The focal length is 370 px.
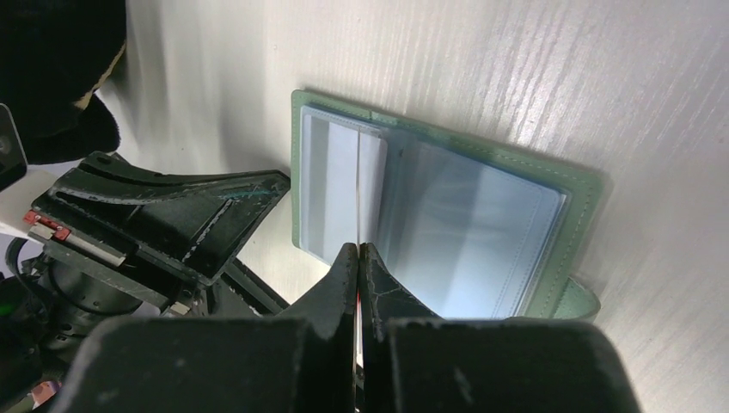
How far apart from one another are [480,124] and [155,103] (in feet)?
1.078

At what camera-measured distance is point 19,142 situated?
8.28 inches

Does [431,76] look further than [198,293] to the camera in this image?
No

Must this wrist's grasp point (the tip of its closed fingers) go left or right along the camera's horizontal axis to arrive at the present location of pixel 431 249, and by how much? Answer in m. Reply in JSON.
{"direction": "right", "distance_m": 0.035}

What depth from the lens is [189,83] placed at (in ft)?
0.977

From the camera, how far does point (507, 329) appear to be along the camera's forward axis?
33mm

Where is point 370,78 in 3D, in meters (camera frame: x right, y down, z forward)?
(0.004, -0.061, 0.176)

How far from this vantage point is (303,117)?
20.2 cm

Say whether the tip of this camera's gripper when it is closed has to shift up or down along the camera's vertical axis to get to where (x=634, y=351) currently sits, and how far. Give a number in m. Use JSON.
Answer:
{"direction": "down", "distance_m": 0.035}

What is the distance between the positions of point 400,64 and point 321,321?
0.416 feet

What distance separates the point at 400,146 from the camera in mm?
171

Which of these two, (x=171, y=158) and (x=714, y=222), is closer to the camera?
(x=714, y=222)

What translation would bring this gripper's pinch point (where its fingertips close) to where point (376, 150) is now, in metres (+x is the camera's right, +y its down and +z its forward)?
(0.008, -0.044, 0.024)

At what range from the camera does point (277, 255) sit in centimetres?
28.4

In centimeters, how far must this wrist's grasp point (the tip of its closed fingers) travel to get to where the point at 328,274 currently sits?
4.4

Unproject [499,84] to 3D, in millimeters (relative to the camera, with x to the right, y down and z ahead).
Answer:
(51, -46, 138)

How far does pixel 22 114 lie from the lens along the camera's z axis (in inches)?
11.57

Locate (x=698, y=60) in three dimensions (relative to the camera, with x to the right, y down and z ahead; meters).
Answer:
(0.092, -0.040, 0.101)

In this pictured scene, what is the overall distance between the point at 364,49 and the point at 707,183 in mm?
137

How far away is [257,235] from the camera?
0.296 meters

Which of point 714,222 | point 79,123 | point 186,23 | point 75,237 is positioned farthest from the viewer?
point 79,123

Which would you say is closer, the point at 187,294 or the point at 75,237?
the point at 75,237

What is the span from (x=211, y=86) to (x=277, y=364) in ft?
0.941

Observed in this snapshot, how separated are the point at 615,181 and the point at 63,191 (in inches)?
9.88

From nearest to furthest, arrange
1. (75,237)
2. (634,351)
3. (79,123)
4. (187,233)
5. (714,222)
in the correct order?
(714,222) < (634,351) < (75,237) < (187,233) < (79,123)

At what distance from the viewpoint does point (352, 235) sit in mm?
202

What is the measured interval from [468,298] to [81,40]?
367 mm
